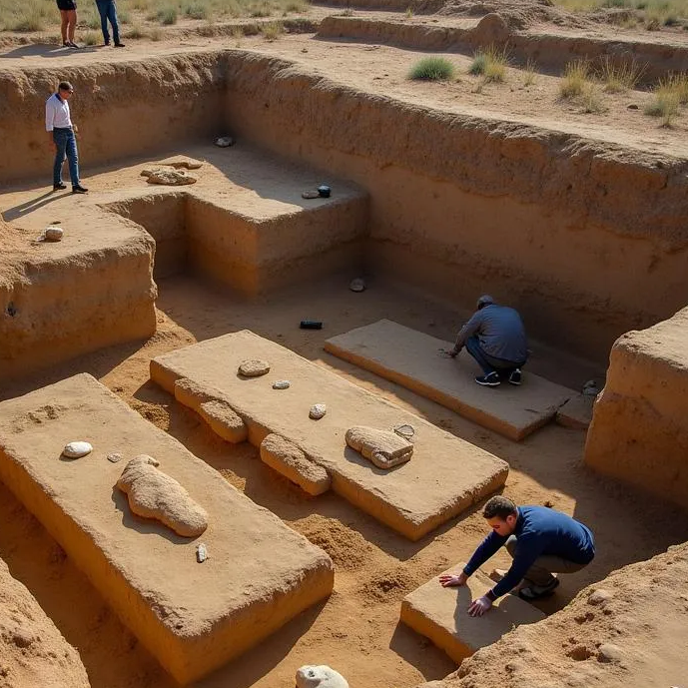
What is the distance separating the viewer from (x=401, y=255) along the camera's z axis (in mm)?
9723

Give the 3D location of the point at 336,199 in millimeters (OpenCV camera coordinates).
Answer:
(-109, -1791, 9613)

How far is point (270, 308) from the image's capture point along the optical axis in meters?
9.10

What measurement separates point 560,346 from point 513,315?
1154 mm

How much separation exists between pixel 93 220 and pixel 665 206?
19.2 feet

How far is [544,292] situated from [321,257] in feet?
9.07

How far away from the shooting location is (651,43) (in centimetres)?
1280

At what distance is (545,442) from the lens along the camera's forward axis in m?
6.89

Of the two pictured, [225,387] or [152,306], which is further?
[152,306]

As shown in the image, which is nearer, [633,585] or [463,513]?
[633,585]

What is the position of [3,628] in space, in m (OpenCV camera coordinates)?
(-1.39, 1.16, 2.97)

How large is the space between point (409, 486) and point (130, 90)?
24.5ft

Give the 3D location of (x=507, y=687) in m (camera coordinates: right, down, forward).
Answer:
(0.69, 1.44, 3.17)

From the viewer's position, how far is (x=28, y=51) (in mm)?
11887

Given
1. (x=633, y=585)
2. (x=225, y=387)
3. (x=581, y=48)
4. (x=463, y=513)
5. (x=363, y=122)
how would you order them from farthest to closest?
(x=581, y=48)
(x=363, y=122)
(x=225, y=387)
(x=463, y=513)
(x=633, y=585)

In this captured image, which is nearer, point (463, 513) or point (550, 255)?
point (463, 513)

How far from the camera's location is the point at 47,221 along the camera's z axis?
8228 millimetres

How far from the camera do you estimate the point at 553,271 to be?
8.31 metres

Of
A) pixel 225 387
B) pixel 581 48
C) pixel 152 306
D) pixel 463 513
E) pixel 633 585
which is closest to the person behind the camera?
pixel 633 585

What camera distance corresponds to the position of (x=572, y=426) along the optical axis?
23.2ft

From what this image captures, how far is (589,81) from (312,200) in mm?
4451

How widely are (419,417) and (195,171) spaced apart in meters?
5.41

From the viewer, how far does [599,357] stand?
26.7 feet
